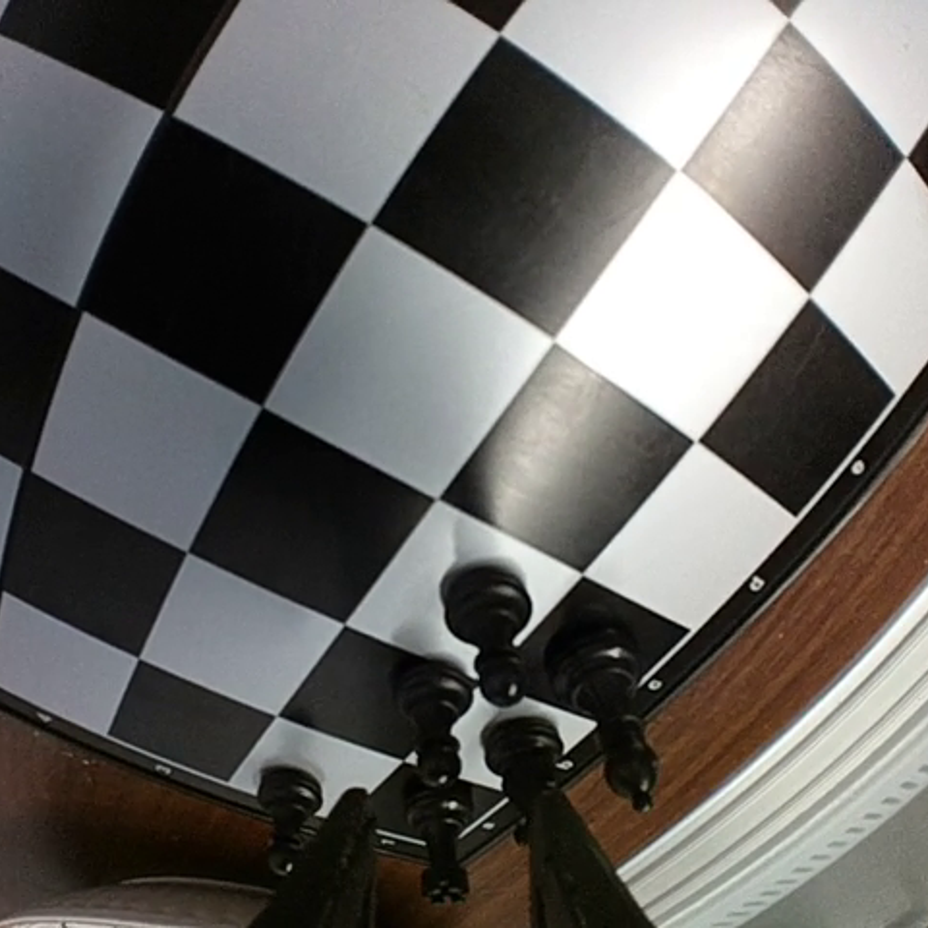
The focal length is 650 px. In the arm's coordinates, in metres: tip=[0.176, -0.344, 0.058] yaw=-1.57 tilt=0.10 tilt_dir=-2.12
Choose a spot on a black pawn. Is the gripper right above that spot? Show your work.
Black pawn: pixel (484, 598)
Spot straight below the gripper: (441, 688)
Gap right in the picture ~ 0.008 m
Gap up in the picture ~ 0.022 m
Picture right, in the arm's axes = (cos(yaw), sin(yaw)) = (cos(-1.57), sin(-1.57)) = (0.001, -1.000)
Picture up, in the arm's axes = (-sin(yaw), cos(yaw)) = (1.000, 0.001)
Move = gap right * picture right + gap up * picture up = 0.008 * (0.001, -1.000) + 0.022 * (1.000, 0.001) = (0.022, -0.008) m
Target = tip + move = (0.176, -0.344) + (0.022, -0.008) = (0.198, -0.352) m
Length of the move = sqrt(0.022**2 + (-0.008)**2) = 0.023 m
Lined up (within 0.02 m)? 0.023 >= 0.02, so no
